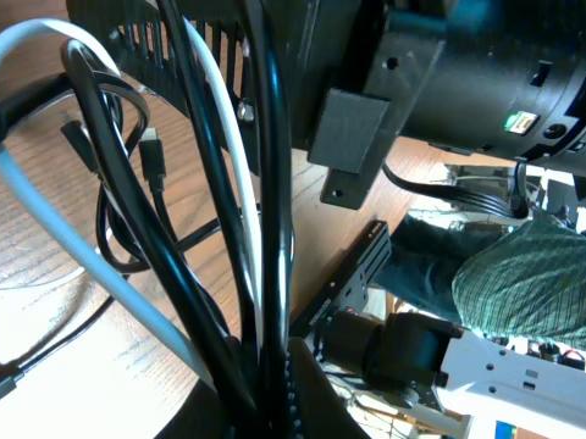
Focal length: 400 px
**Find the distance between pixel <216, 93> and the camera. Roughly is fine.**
12 cm.

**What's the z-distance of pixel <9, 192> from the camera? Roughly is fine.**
21 cm.

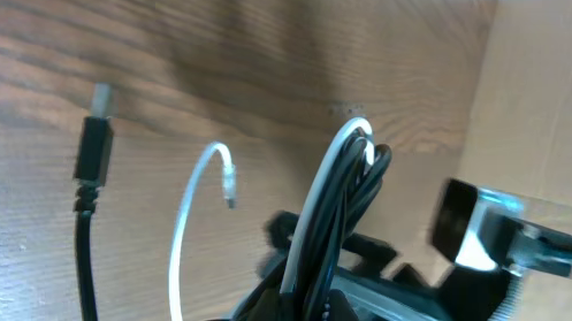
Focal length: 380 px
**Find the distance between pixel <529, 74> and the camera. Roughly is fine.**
75 cm.

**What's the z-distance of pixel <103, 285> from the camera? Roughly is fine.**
27 cm.

